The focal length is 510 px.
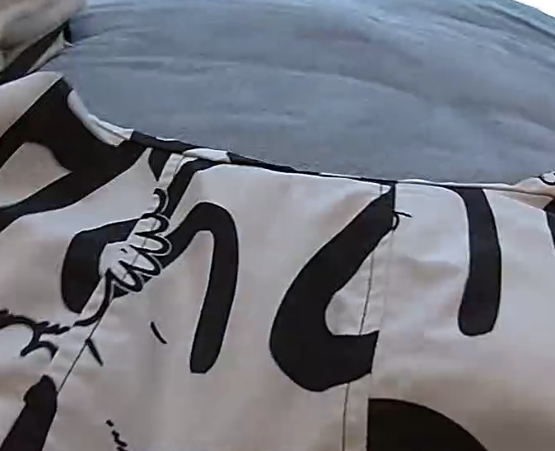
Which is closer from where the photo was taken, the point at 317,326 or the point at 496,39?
the point at 317,326

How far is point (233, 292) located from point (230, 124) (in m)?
0.169

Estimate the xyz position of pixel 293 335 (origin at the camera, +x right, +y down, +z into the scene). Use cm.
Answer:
(0.4, 2.9, 13.2)

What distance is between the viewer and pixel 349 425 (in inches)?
4.35

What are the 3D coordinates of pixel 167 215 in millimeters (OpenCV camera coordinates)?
(-38, -4, 176)

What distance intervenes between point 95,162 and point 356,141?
0.155 meters

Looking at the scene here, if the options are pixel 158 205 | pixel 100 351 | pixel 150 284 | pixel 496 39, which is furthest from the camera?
pixel 496 39

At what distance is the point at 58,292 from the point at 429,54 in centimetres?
41.5

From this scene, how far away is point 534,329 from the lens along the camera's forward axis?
0.120 metres

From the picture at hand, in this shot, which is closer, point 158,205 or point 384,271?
point 384,271

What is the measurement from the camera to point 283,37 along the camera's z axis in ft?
1.446

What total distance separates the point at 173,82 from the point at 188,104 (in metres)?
0.040

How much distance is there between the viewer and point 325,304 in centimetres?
13.8

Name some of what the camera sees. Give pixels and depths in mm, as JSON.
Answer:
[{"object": "garment", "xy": [459, 313], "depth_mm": 128}]

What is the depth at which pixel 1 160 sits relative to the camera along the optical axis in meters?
0.164

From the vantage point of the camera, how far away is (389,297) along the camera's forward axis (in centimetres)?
13.7

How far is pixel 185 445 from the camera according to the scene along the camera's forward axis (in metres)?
0.110

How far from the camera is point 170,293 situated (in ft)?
0.483
